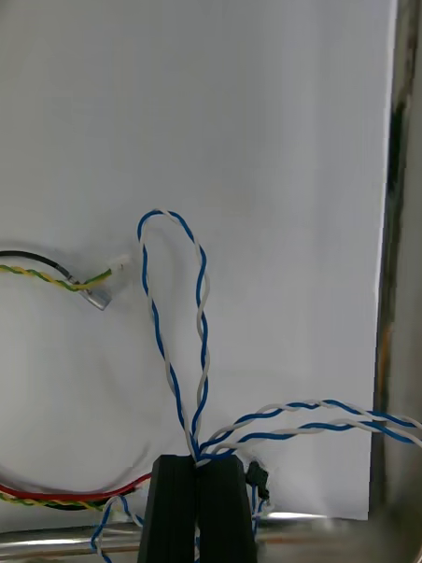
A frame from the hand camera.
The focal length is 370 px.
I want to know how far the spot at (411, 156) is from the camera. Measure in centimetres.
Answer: 12 cm
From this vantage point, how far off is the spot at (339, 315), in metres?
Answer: 0.14 m
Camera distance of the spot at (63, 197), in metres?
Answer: 0.13 m
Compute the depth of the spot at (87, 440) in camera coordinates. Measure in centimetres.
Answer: 15 cm
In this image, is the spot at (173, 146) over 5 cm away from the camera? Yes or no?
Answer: Yes
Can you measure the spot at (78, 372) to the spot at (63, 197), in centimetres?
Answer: 7 cm
